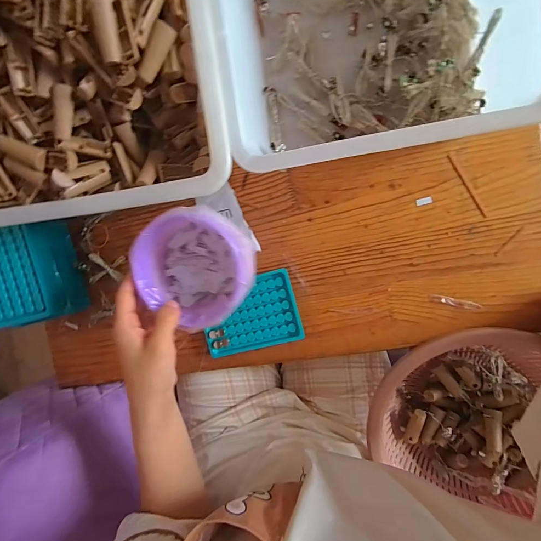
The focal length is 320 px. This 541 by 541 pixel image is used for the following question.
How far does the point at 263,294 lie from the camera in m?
0.422

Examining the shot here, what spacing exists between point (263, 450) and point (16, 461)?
0.268 metres

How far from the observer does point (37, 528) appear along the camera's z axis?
33.1 cm

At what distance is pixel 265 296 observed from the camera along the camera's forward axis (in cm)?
42.2

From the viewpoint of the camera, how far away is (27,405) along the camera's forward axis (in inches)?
17.66

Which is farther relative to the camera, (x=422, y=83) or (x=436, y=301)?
(x=436, y=301)

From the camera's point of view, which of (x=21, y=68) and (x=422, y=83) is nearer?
(x=21, y=68)

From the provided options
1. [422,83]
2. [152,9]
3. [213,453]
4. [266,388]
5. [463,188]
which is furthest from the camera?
[266,388]

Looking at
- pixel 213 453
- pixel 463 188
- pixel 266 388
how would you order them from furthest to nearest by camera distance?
pixel 266 388, pixel 213 453, pixel 463 188

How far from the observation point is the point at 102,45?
28.1 cm

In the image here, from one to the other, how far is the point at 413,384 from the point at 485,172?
1.012ft

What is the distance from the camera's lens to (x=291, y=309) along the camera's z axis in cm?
41.5

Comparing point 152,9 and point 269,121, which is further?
point 269,121

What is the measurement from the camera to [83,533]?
0.371 meters

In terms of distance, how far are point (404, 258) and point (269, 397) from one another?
27.0 centimetres

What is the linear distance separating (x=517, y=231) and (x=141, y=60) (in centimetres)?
43.3

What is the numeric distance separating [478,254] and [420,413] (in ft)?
0.768

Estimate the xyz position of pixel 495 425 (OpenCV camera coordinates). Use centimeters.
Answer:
(29.1, 20.0, 41.0)

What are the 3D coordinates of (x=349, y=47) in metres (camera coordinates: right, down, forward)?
(0.092, -0.258, 0.374)

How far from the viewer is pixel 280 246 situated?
41.9cm

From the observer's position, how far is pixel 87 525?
0.377 m

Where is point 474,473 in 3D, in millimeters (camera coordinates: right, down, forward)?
(286, 285, 444)

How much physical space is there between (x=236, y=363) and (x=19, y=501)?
26.2cm
